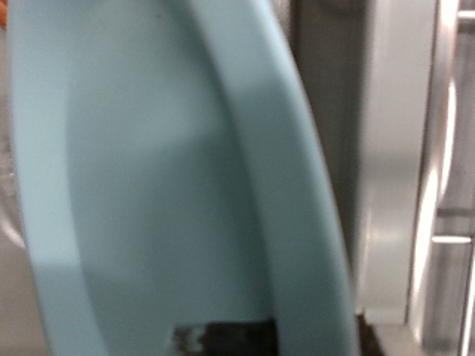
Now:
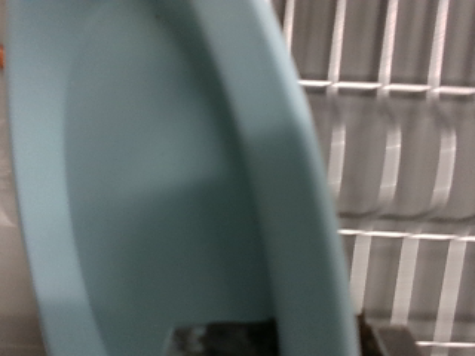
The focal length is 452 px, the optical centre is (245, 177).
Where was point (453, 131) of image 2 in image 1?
out of view
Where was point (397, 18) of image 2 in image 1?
out of view
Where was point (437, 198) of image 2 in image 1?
out of view
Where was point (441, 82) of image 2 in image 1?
out of view
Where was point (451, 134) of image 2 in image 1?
out of view
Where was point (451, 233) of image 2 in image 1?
out of view
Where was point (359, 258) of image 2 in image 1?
out of view
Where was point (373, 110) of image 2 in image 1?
out of view
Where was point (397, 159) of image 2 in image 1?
out of view
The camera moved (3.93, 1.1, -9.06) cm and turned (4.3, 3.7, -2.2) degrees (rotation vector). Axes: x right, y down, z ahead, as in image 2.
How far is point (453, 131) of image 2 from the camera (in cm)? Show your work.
Match in image 1: out of view, so can't triangulate
Depth by eye ≈ 29.8 cm
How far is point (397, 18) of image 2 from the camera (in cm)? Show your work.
Match in image 1: out of view, so can't triangulate
Depth by eye ≈ 28.4 cm
